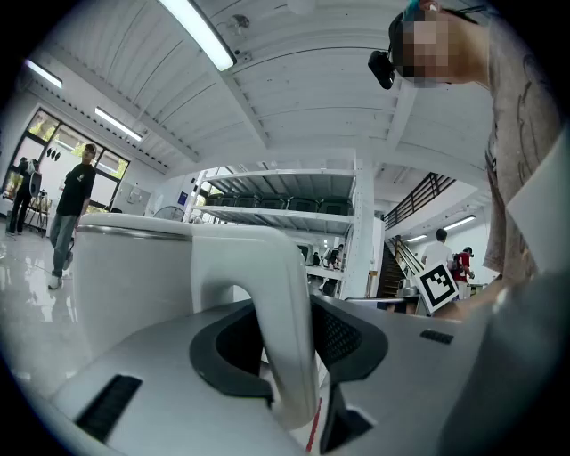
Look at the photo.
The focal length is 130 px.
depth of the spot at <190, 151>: 249 centimetres
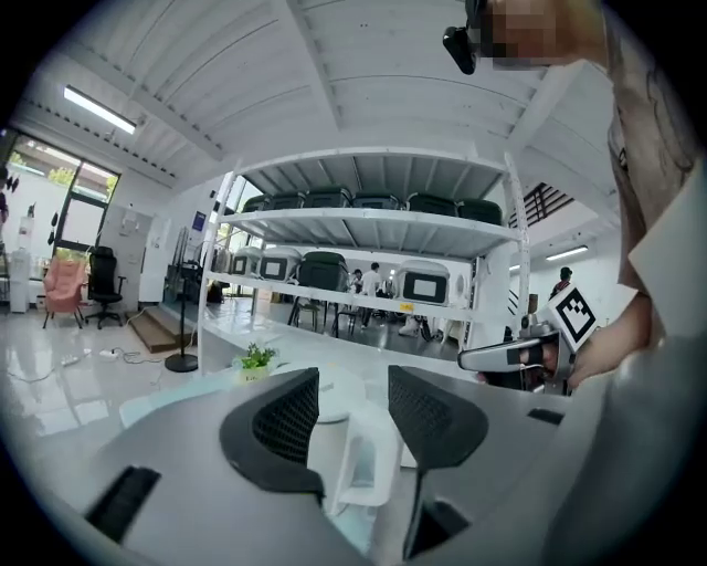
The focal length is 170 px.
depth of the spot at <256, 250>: 111 centimetres
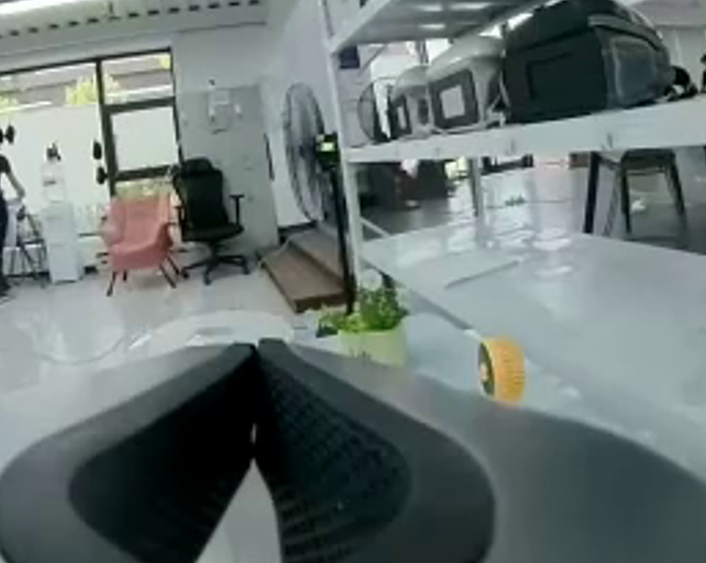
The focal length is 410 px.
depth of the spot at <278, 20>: 395 centimetres
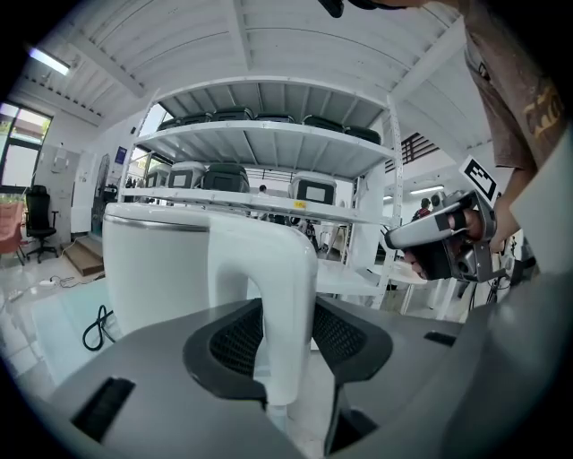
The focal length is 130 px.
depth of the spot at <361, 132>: 75 centimetres
